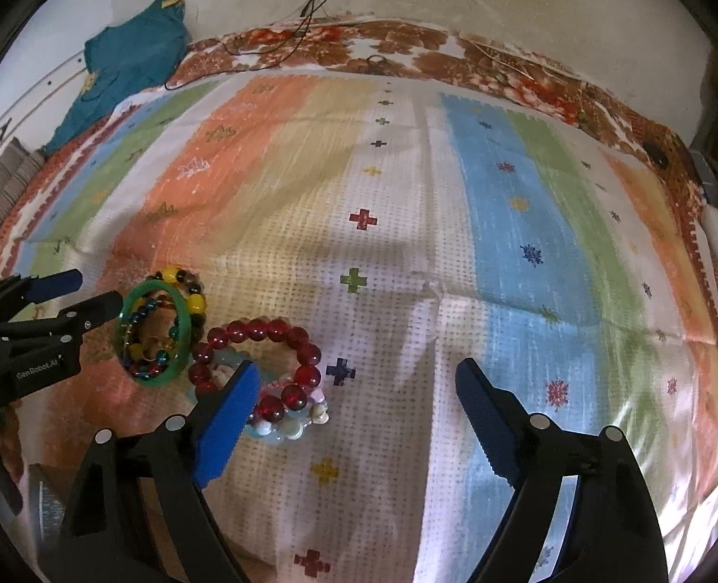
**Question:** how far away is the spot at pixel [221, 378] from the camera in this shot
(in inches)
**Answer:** 5.5in

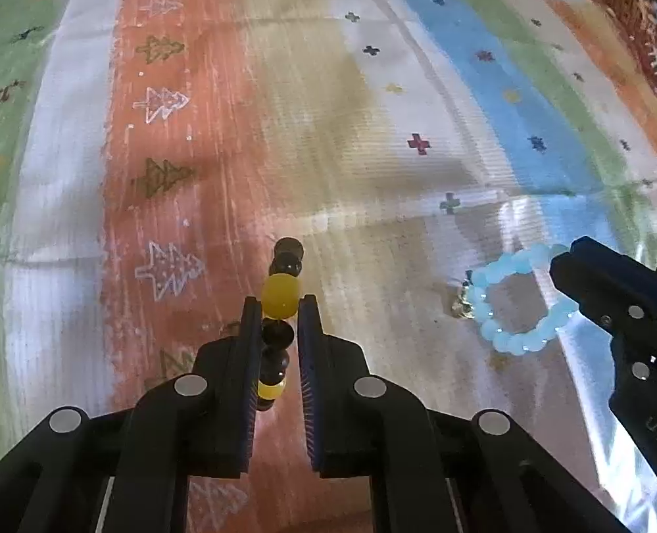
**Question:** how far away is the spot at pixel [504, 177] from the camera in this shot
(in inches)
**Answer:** 12.0in

